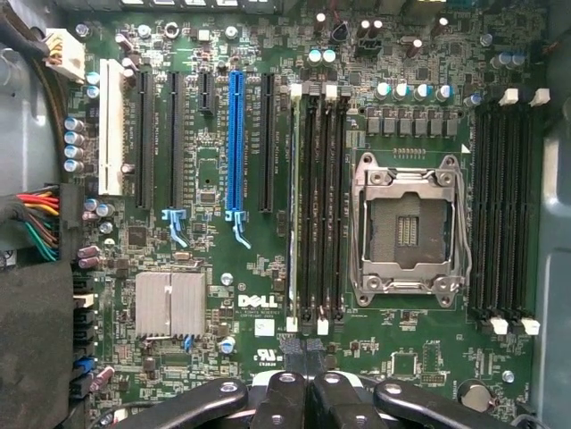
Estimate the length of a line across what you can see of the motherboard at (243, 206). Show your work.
Real size: about 30.5 cm
Endpoints: (85, 204), (537, 211)
Size in pixels = sqrt((537 - 85)^2 + (211 - 204)^2) = 452 px
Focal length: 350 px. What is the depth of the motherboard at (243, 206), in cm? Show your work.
Distance from the camera = focal length * real size / size in pixels = 350 * 30.5 / 452 = 23.6 cm
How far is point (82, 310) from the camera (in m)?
0.24
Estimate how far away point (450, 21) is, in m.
0.23
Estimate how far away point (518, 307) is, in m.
0.23
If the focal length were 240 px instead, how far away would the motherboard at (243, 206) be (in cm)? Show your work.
Distance from the camera = focal length * real size / size in pixels = 240 * 30.5 / 452 = 16.2 cm
